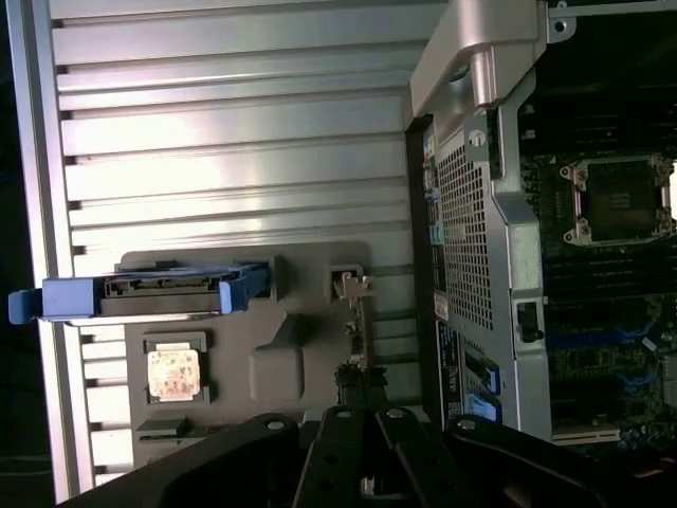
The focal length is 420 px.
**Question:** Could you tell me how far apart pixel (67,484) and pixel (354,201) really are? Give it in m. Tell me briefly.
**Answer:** Somewhere around 0.365 m.

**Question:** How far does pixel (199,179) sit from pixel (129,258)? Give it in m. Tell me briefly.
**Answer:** Estimated: 0.093 m.

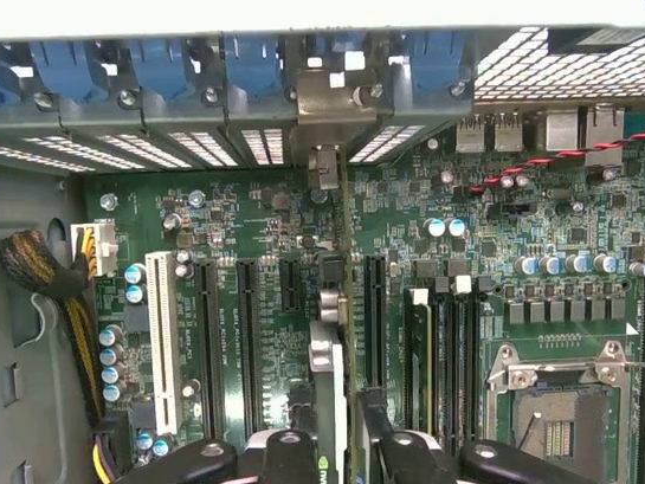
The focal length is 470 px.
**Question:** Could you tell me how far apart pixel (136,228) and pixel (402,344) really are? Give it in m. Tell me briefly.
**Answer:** Somewhere around 0.142 m.

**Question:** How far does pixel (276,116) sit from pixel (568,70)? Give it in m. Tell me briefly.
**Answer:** Estimated: 0.105 m.

